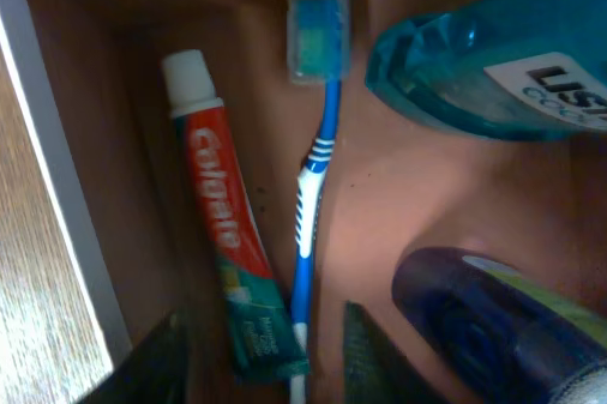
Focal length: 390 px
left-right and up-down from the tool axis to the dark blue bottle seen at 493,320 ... 8.1 centimeters to the right, 2.3 centimeters down
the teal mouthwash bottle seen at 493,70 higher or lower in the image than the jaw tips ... higher
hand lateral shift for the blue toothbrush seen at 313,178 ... 2.7 centimeters to the right
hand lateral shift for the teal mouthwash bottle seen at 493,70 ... 6.3 centimeters to the right
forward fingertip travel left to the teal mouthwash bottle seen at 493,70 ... 3.2 centimeters
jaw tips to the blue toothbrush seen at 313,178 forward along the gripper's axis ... 8.4 centimeters
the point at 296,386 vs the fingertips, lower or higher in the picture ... lower
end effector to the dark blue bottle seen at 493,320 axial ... 2.7 centimeters
